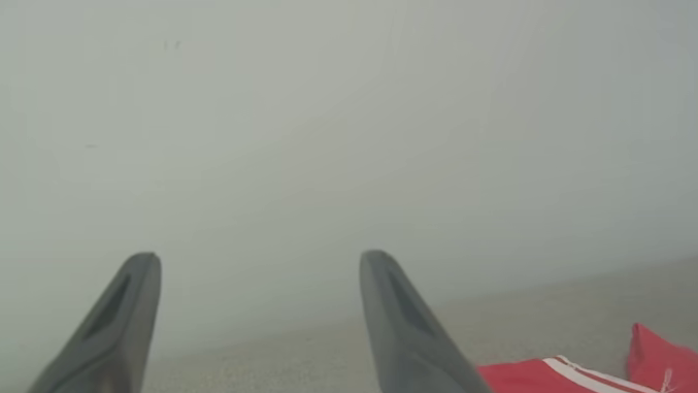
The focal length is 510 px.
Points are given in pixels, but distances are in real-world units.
The segment joining the spot at pixel (484, 199) and the spot at pixel (510, 85) has a length of 14 centimeters.
Along the camera's viewing axis, the spot at pixel (510, 85) is 62 centimeters out.
Along the camera's viewing axis, the spot at pixel (589, 35) is 63 centimeters out.
When the spot at pixel (223, 58) and the spot at pixel (538, 319) are compared by camera distance, the farther is the spot at pixel (223, 58).
Along the camera's viewing axis, the spot at pixel (11, 383) is 56 centimeters out.
The distance between the lens and the spot at pixel (617, 50) is 64 centimeters.
